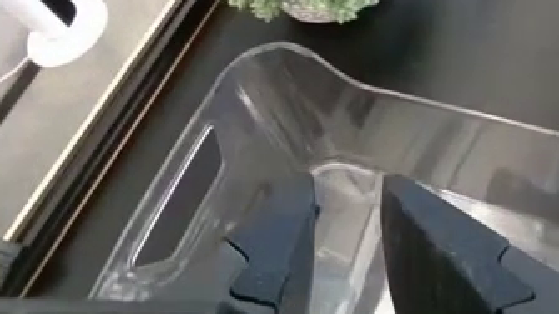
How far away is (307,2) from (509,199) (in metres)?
0.147

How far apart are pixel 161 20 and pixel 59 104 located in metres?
1.412

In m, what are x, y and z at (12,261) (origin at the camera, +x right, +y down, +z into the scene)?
(-0.170, 0.066, 0.356)

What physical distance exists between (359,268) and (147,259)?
0.118 metres

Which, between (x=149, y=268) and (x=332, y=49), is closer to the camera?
(x=149, y=268)

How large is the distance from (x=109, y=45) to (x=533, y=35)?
1617mm

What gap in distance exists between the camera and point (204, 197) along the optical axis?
26.6cm

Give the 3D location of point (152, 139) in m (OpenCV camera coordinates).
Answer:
(-0.092, -0.014, 0.398)

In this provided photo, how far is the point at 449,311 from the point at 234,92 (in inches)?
7.94

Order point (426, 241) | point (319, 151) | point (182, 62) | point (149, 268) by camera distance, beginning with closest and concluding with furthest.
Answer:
point (426, 241) → point (149, 268) → point (319, 151) → point (182, 62)

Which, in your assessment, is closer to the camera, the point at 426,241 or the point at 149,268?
the point at 426,241

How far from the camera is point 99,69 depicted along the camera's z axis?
1715 millimetres

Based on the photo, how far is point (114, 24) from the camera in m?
1.791

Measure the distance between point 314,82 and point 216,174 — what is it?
0.216 ft

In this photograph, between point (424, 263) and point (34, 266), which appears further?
point (34, 266)

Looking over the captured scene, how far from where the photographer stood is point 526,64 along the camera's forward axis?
1.055 ft

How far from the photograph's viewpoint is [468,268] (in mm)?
67

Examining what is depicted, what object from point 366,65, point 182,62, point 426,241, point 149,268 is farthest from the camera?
point 182,62

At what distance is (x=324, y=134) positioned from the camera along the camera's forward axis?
295mm

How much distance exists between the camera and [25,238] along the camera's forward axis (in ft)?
1.230

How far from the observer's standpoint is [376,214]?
312mm

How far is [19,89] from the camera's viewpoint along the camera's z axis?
71.18 inches

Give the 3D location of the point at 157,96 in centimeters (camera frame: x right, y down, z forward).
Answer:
(-9.3, -4.7, 41.5)
